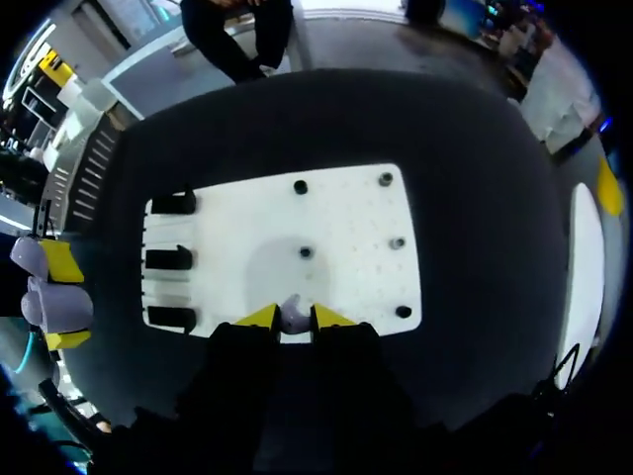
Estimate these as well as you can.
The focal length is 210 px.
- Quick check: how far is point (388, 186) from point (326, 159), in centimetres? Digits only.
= 6.6
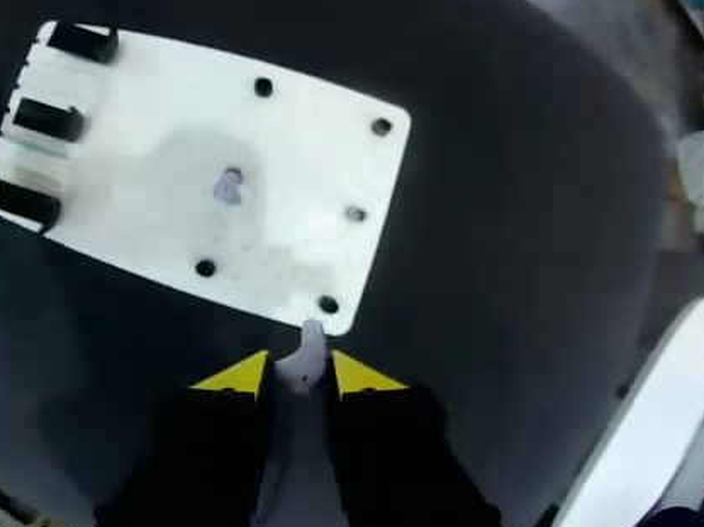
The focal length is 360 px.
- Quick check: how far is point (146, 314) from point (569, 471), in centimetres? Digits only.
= 47.3
